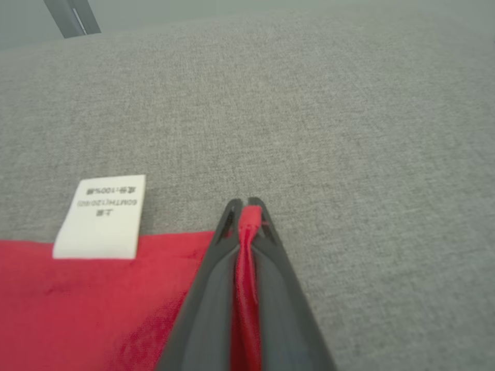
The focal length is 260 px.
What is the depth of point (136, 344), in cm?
7.3
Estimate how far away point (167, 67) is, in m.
0.170
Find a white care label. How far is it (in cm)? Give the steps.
Location: (104, 217)
Endpoints: (99, 177), (99, 258)
Span in pixels = 258 - 177 = 81 px
Real span: about 3.1 cm
Depth = focal length * real span / span in pixels = 260 * 3.1 / 81 = 10.0 cm
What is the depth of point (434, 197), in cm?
10.5
